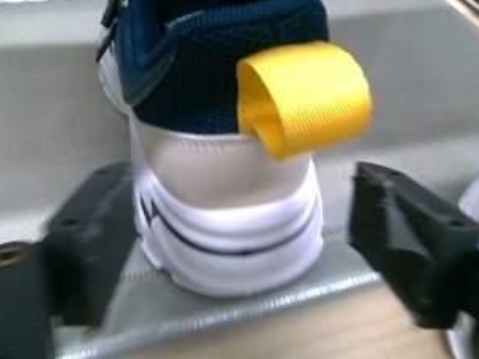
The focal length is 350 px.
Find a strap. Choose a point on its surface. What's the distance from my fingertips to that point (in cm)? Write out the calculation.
Where the fingertips would meet: pixel (243, 190), depth ≈ 11.4 cm
Strap: pixel (304, 99), depth ≈ 8.0 cm
Forward = object depth − fingertip depth = 8.0 − 11.4 = -3.4 cm
Right of the fingertips ≈ 1.1 cm
Down from the fingertips ≈ -2.3 cm
Distance = √(forward² + right² + down²) = √((-3.4)² + 1.1² + (-2.3)²) = 4.2 cm
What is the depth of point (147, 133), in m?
0.108
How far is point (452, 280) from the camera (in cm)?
6.9
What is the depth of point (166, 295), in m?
0.137
